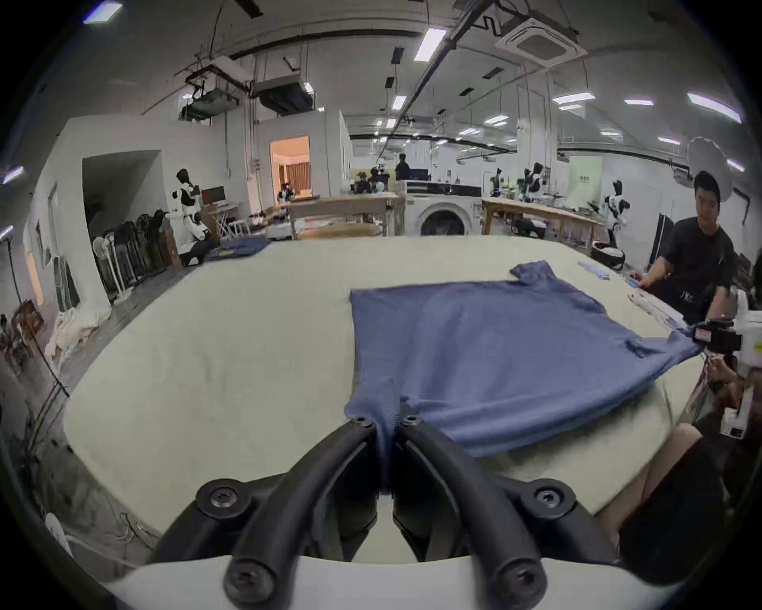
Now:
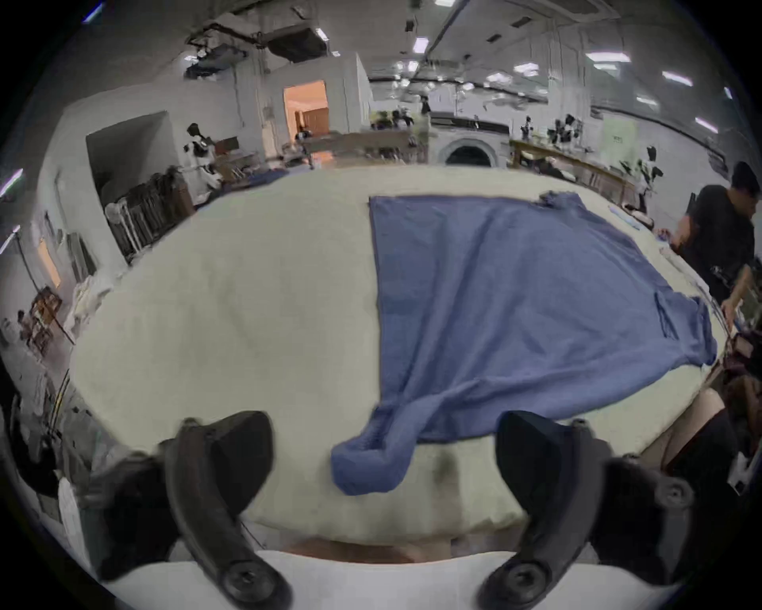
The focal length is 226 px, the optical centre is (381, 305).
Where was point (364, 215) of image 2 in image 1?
[347, 311]
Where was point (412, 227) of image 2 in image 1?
[391, 330]
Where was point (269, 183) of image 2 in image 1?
[254, 254]
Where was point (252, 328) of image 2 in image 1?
[256, 435]
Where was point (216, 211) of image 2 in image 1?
[204, 283]
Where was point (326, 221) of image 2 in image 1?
[311, 318]
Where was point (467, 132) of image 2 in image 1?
[441, 197]
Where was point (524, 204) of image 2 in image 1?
[494, 284]
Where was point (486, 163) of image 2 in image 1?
[459, 228]
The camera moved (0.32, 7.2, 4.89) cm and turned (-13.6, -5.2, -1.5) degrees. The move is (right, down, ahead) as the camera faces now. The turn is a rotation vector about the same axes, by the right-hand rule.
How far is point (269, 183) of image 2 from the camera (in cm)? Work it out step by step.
In image 1: (254, 254)
Lens distortion: too large to triangulate
Depth by eye ~ 75.2 cm
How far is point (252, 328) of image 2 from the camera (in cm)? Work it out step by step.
In image 1: (256, 435)
Lens distortion: too large to triangulate
Depth by eye ~ 21.0 cm
